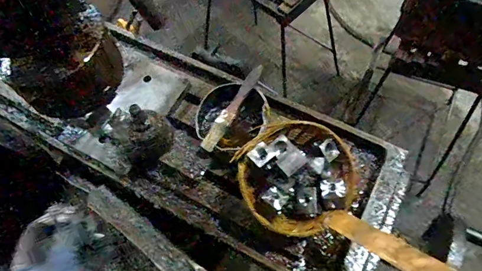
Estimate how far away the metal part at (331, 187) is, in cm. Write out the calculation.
Edges: (319, 187), (345, 187)
Actual size across the line of sight ≈ 3.1 cm
Size in the image = 345 − 319 = 26 px
Focal length ≈ 370 px
Depth = focal length × actual size ÷ size in the image = 370 × 3.1 ÷ 26 = 44.1 cm
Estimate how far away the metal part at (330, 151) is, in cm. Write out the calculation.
Edges: (324, 140), (334, 159)
Actual size across the line of sight ≈ 2.7 cm
Size in the image = √((334 − 324)² + (159 − 140)²) = 21 px
Depth = focal length × actual size ÷ size in the image = 370 × 2.7 ÷ 21 = 47.6 cm
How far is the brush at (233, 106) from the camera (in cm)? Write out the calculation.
Edges: (260, 64), (205, 150)
Actual size across the line of sight ≈ 14.0 cm
Size in the image = √((260 − 205)² + (150 − 64)²) = 102 px
Depth = focal length × actual size ÷ size in the image = 370 × 14.0 ÷ 102 = 50.8 cm
